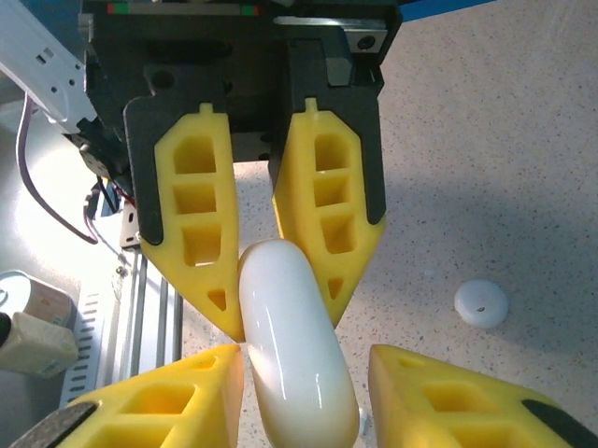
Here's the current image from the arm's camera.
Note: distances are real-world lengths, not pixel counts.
Question: How far is point (x=461, y=357) away from point (x=485, y=45)?
Answer: 19 inches

Question: Of point (x=28, y=419) and point (x=291, y=362), is the latter farther from the camera? (Y/N)
Answer: N

Question: Say whether point (x=461, y=357) sits closer to the lens than point (x=9, y=244) does. (Y/N)
Answer: Y

Question: Which of these is closer to the viewer: point (x=75, y=133) or point (x=485, y=45)?
Answer: point (x=75, y=133)

Question: At what distance from the camera does point (x=512, y=257) appear?
Answer: 15 inches

